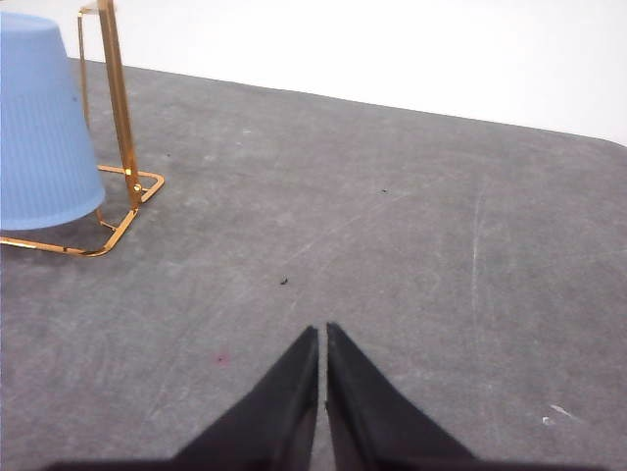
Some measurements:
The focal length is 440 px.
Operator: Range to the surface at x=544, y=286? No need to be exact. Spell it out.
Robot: thirty-five centimetres
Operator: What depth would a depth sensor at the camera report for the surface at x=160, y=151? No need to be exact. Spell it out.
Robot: forty-six centimetres
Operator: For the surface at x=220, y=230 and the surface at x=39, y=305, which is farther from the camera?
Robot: the surface at x=220, y=230
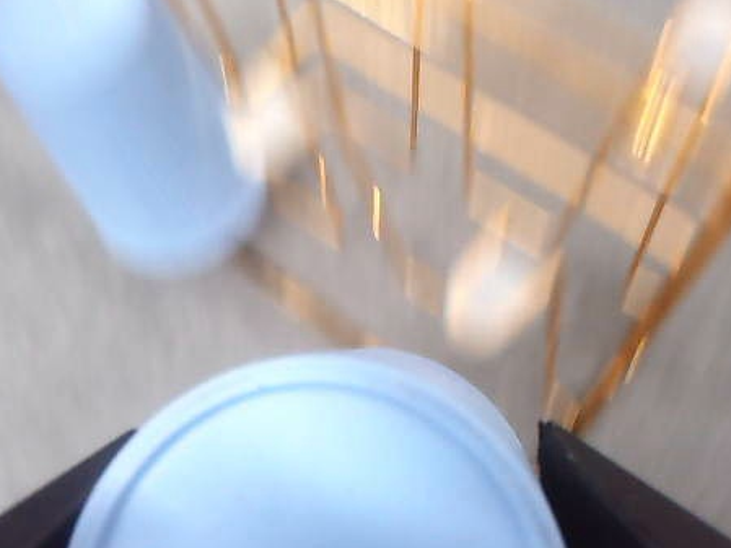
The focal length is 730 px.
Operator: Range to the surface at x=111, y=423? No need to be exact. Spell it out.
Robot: thirty-four centimetres
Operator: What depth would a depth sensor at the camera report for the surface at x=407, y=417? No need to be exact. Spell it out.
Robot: eight centimetres
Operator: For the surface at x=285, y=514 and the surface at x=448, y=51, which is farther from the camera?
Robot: the surface at x=448, y=51
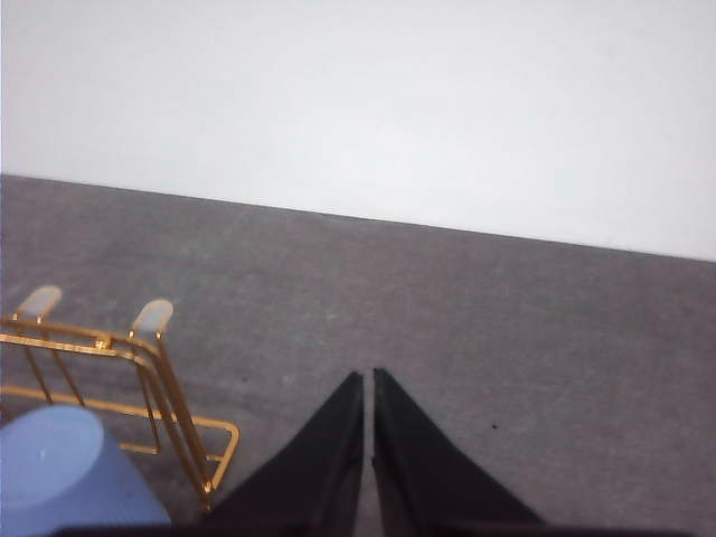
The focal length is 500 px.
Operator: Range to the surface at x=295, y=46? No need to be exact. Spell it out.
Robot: fifty-seven centimetres
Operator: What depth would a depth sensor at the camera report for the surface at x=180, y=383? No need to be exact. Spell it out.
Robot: forty-six centimetres
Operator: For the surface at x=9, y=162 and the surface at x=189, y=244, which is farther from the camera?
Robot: the surface at x=9, y=162
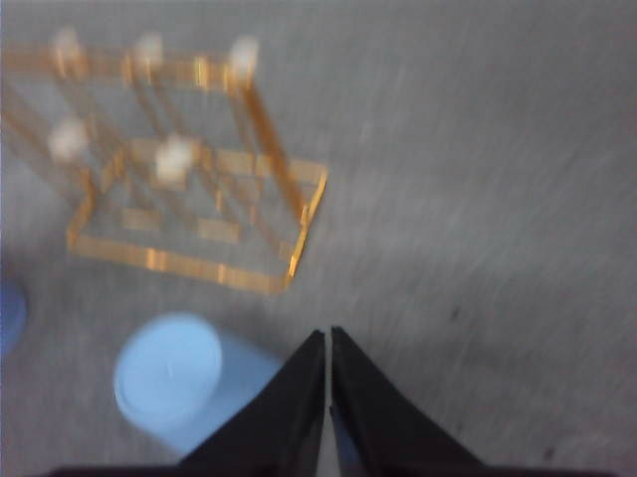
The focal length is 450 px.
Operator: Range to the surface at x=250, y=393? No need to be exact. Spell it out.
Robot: twenty-five centimetres
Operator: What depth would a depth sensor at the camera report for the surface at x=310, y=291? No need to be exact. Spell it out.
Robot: thirty-six centimetres
